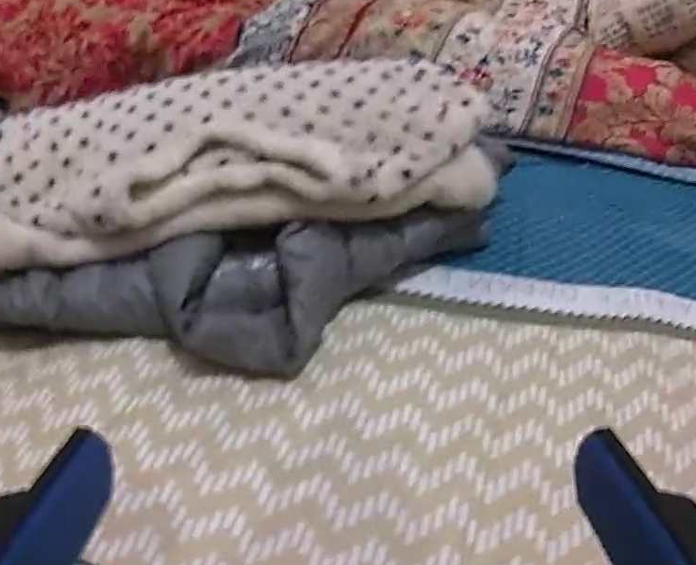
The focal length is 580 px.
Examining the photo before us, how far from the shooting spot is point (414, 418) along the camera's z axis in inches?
14.37

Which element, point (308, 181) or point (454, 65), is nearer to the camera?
point (308, 181)

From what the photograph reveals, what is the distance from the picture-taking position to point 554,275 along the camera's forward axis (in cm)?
48.1

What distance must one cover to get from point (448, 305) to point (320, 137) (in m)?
0.166

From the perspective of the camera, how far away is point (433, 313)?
17.56 inches

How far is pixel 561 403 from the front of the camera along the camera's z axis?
366 mm

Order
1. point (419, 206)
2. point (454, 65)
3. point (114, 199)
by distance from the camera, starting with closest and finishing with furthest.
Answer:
point (114, 199) → point (419, 206) → point (454, 65)

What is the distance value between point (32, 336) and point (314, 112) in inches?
11.37

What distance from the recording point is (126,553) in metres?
0.276

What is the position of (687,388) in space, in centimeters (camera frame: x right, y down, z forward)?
(24.6, 7.6, 36.2)

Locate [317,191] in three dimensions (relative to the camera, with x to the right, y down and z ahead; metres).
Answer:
(-0.021, -0.063, 0.400)

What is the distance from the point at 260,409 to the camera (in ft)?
1.211

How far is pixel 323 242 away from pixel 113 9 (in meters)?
0.626

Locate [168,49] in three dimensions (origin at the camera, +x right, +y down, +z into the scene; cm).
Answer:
(-24.0, -31.3, 70.6)

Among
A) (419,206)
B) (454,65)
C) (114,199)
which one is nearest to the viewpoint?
(114,199)

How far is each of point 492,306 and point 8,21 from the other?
2.723ft

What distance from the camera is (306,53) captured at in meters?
0.698

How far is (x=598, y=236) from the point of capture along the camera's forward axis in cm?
52.5

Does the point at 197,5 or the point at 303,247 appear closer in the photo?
the point at 303,247

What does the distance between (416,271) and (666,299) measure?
222 millimetres

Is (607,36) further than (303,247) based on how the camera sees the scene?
Yes

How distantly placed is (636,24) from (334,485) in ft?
2.300

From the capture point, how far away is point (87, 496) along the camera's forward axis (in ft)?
0.324
